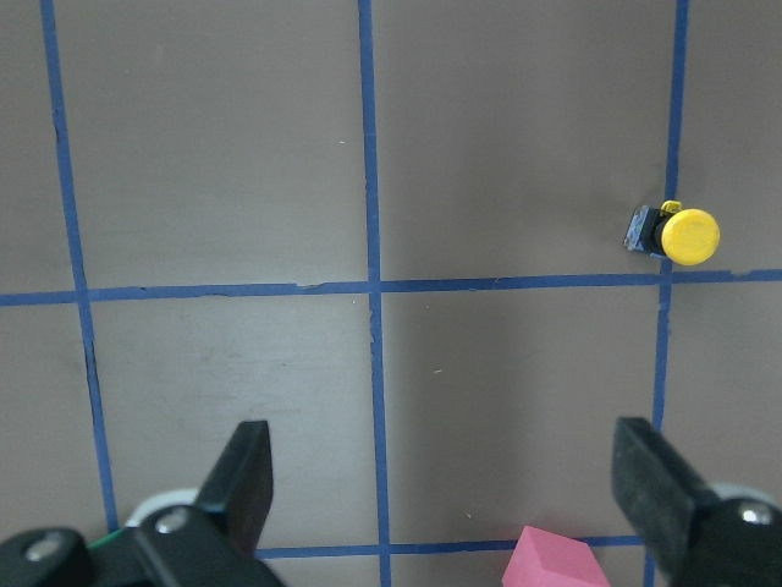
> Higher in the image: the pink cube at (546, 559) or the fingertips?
The fingertips.
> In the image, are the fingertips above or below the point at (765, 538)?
Above.
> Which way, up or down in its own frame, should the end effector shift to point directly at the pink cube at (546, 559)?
Down.
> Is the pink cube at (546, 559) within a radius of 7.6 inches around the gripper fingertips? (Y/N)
N.
